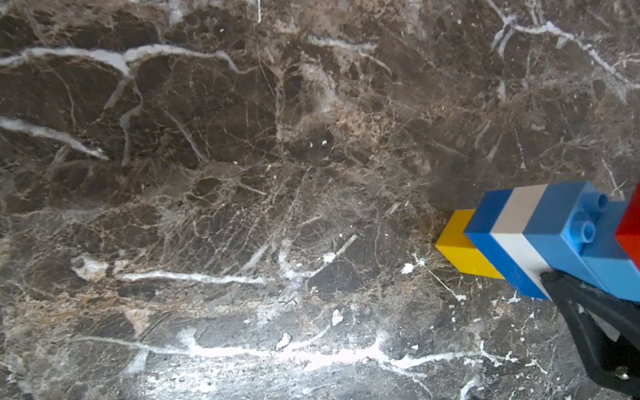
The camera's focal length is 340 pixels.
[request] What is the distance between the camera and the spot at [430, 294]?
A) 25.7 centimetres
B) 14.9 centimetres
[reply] A
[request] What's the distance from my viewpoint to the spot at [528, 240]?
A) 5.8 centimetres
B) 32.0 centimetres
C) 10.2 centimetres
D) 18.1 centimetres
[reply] D
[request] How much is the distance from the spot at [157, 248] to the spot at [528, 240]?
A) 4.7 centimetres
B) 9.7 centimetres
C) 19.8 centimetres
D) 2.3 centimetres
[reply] C
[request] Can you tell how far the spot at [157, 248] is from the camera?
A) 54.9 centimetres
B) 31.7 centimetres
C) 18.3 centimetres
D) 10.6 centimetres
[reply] C
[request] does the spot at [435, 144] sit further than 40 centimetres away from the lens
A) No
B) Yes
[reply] A
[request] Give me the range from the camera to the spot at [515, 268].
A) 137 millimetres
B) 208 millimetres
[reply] B
